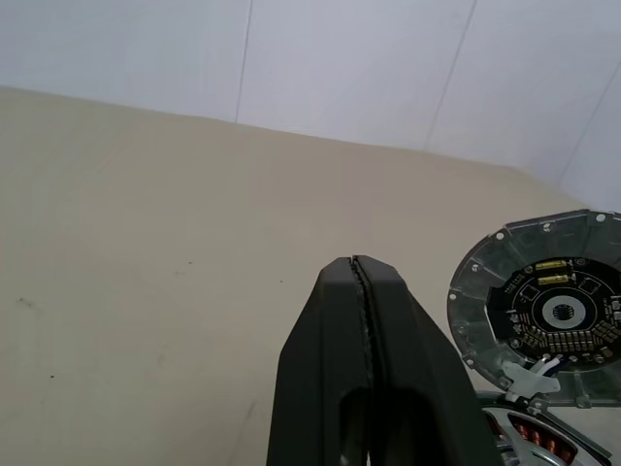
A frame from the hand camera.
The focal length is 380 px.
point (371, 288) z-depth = 7.6 centimeters
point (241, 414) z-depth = 17.0 centimeters
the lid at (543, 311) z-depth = 14.9 centimeters
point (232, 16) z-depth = 56.1 centimeters
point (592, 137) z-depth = 86.0 centimeters
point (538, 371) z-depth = 15.6 centimeters
